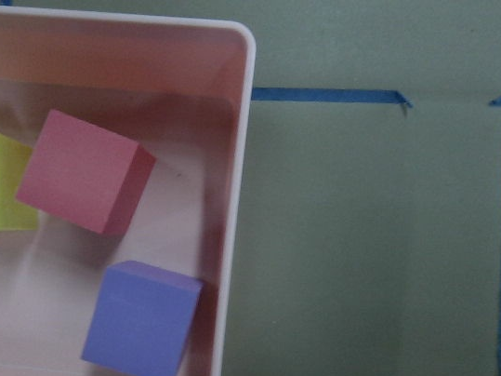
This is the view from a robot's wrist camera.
- the red block at (86, 176) - width (centimetres): 8
- depth at the red block at (86, 176) (centimetres): 27
